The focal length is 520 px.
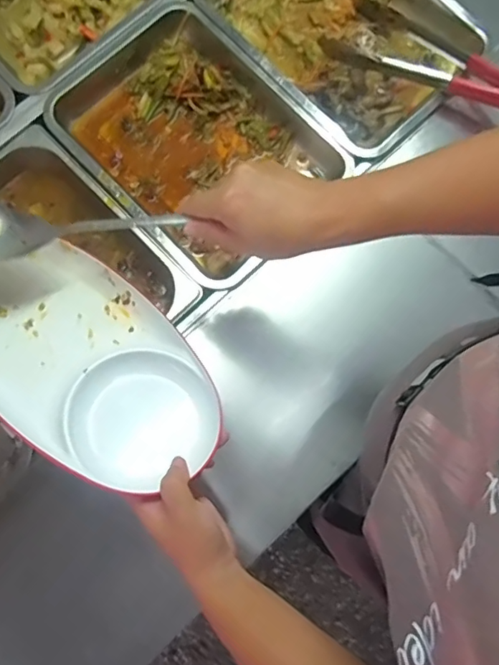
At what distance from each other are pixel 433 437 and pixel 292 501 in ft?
2.489

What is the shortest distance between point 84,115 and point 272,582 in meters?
1.148

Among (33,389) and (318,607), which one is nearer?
(33,389)

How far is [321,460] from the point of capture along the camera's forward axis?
107.8 cm

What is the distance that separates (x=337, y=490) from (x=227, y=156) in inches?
18.17

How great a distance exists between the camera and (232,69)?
736mm

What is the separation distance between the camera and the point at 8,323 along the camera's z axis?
51.0 cm

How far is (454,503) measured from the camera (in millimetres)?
340

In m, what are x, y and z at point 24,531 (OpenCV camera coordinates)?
(-0.280, 0.249, 0.613)

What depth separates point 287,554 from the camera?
52.11 inches

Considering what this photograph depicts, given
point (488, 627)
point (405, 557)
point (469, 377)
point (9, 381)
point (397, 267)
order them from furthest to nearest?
point (397, 267), point (9, 381), point (469, 377), point (405, 557), point (488, 627)

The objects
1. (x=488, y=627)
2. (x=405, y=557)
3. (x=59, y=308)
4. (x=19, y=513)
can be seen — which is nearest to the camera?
(x=488, y=627)

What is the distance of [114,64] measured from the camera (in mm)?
730

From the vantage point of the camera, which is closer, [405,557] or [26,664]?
[405,557]

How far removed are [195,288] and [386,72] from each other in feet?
1.306

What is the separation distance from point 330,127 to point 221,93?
0.156 meters

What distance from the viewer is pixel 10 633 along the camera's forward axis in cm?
57.3

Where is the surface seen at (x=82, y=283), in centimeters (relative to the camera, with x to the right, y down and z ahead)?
(-17.9, -5.1, 54.6)

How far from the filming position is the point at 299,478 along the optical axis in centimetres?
108.8

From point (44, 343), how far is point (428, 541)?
379mm

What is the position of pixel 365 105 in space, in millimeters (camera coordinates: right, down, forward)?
(154, -305, 747)

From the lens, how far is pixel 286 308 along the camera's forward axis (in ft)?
2.605

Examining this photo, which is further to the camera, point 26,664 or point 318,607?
point 318,607
